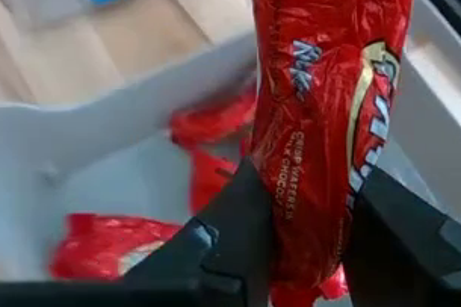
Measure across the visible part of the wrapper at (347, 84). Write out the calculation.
True span: about 2.2 cm
Endpoints: (261, 62), (394, 96)
Span in pixels = sqrt((394 - 261)^2 + (96 - 62)^2) = 137 px
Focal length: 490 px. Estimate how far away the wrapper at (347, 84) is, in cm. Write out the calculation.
Depth = focal length * true span / span in pixels = 490 * 2.2 / 137 = 7.9 cm
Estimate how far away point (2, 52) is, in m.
0.262
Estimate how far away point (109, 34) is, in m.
0.277
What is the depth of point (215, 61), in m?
0.225
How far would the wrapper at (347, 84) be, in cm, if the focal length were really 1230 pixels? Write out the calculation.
Depth = focal length * true span / span in pixels = 1230 * 2.2 / 137 = 19.8 cm
